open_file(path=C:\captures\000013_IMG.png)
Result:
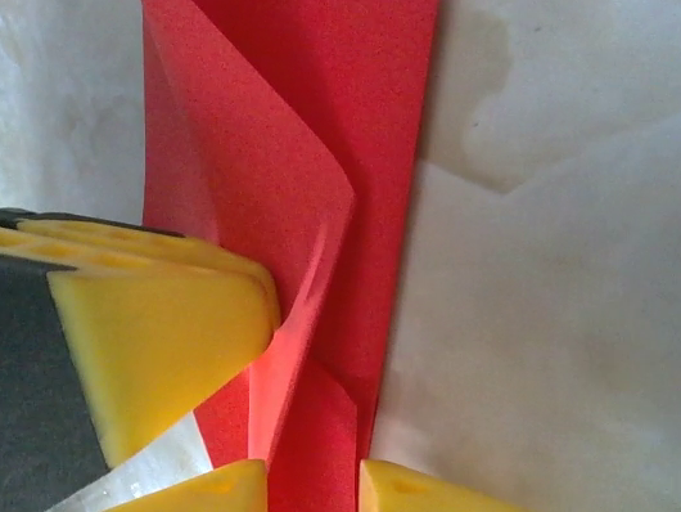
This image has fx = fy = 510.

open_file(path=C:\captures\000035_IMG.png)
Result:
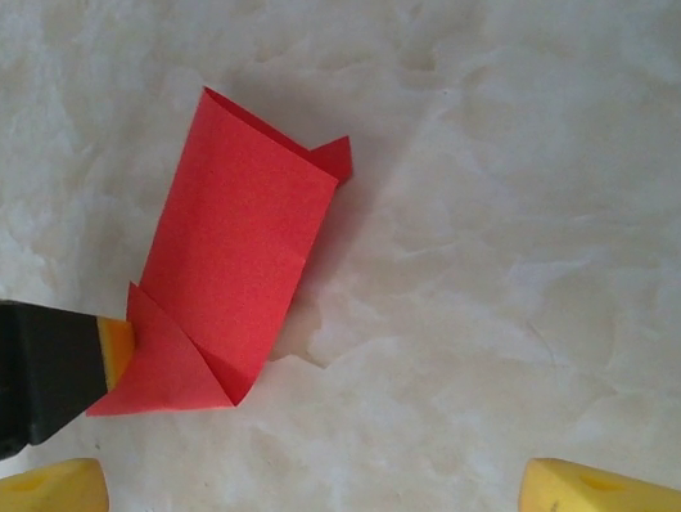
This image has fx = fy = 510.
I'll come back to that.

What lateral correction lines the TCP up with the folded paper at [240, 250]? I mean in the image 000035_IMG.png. 0.028 meters left to line up with the folded paper at [240, 250].
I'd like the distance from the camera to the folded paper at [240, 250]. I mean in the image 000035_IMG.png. 0.199 meters.
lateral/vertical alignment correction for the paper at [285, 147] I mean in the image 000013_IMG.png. The offset is 0.006 meters left and 0.055 meters up.
